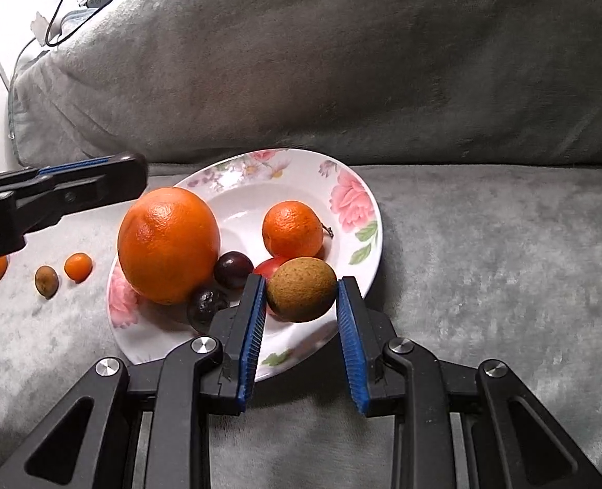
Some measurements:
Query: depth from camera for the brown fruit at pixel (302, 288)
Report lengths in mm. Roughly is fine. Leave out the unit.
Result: 113
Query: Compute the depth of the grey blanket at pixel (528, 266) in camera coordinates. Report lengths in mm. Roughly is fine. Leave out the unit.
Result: 150
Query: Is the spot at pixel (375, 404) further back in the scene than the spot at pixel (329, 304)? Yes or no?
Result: no
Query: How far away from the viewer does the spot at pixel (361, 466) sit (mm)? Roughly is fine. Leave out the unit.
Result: 112
